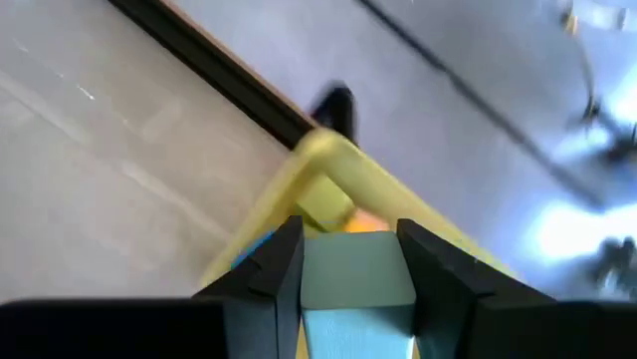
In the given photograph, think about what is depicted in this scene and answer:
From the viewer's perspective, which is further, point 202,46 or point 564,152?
point 564,152

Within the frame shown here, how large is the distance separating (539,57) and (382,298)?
244.6 centimetres

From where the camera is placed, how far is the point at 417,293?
0.273 feet

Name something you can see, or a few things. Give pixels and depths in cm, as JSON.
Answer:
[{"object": "light blue-green block", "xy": [354, 289], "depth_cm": 7.9}, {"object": "yellow tray", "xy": [328, 159], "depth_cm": 21.2}]

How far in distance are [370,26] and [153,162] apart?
1.500 meters

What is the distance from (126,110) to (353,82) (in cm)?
124.0

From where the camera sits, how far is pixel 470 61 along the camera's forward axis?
1.702 m

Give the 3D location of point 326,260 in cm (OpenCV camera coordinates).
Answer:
(0.2, 2.2, 8.8)

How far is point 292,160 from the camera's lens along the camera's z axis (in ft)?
0.833

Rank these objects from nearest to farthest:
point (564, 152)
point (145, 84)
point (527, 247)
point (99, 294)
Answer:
point (99, 294) < point (145, 84) < point (527, 247) < point (564, 152)

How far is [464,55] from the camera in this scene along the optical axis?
1697mm

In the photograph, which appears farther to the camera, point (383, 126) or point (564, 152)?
point (564, 152)

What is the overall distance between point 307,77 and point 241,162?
1.119 meters

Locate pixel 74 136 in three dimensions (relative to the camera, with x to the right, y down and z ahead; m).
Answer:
(-0.158, -0.028, 0.208)

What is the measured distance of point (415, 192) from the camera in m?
1.344

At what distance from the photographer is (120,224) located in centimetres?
20.4

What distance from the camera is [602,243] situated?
5.665ft

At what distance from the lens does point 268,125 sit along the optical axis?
0.835 feet
